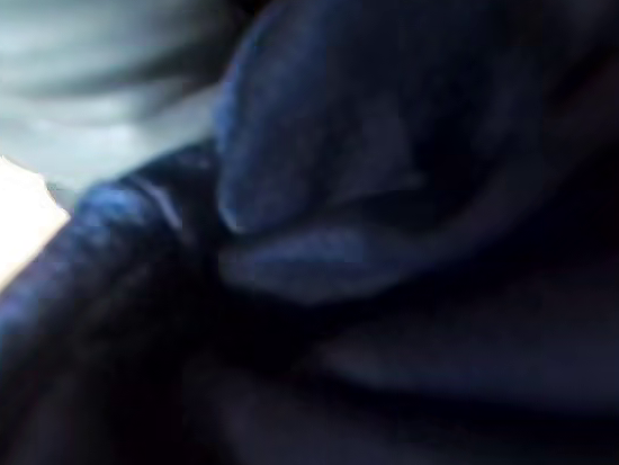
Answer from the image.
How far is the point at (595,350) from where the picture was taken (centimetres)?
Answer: 4.2 centimetres
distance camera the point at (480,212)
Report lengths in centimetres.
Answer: 6.1 centimetres
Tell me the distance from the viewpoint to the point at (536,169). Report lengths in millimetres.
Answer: 63 millimetres
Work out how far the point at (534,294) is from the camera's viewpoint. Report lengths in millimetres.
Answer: 50 millimetres
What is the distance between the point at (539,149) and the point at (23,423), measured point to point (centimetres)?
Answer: 9.7 centimetres
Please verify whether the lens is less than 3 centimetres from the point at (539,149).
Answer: no
